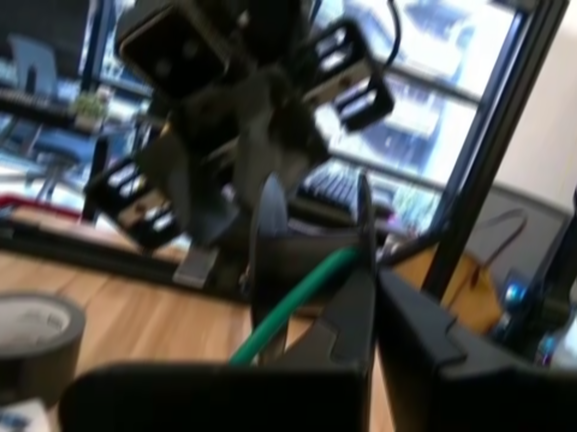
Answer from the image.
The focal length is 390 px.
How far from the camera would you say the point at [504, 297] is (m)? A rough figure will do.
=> about 1.4 m
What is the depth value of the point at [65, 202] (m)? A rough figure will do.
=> about 3.0 m
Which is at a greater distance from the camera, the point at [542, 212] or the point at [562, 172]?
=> the point at [562, 172]
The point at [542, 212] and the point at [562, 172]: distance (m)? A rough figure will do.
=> about 1.6 m
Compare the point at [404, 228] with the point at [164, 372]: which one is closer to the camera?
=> the point at [164, 372]
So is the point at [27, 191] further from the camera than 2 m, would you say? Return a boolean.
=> true
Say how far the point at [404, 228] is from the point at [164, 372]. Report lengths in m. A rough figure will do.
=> about 1.1 m
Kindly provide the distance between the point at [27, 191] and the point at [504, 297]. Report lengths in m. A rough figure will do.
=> about 3.2 m
